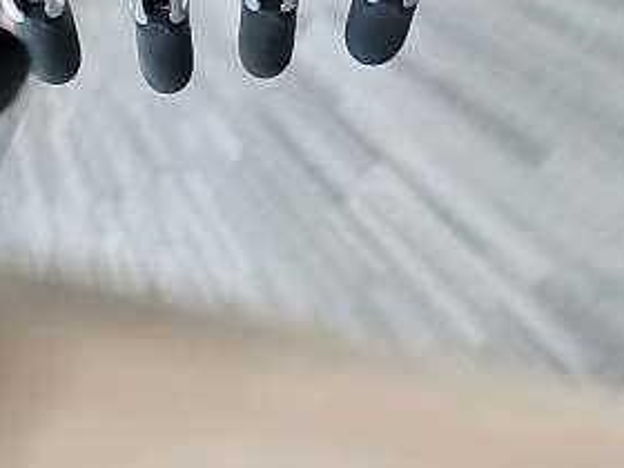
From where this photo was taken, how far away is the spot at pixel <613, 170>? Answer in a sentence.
The picture puts the spot at pixel <613, 170> at a depth of 81.7 centimetres.
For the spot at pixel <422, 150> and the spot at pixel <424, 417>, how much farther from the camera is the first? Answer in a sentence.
Seen from the camera, the spot at pixel <422, 150> lies further off than the spot at pixel <424, 417> by about 82.3 centimetres.
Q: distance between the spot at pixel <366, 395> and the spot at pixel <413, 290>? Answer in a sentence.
The estimated distance from the spot at pixel <413, 290> to the spot at pixel <366, 395> is 80.6 centimetres.
